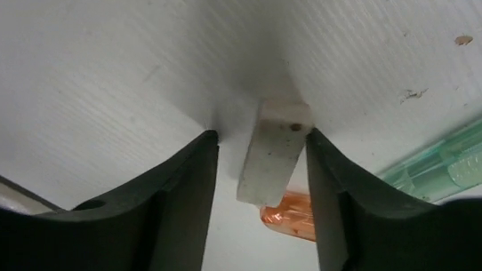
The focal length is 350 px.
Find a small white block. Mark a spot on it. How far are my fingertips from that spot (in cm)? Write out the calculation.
Where the fingertips would meet: pixel (261, 136), depth ≈ 14.9 cm
Small white block: pixel (272, 159), depth ≈ 14.6 cm
Ahead = object depth − fingertip depth = 14.6 − 14.9 = -0.3 cm
Right of the fingertips ≈ 0.5 cm
Down from the fingertips ≈ 0.9 cm
Total distance = √(ahead² + right² + down²) = √((-0.3)² + 0.5² + 0.9²) = 1.1 cm
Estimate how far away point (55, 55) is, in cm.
13.1
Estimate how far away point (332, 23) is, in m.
0.120
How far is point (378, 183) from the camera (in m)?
0.088
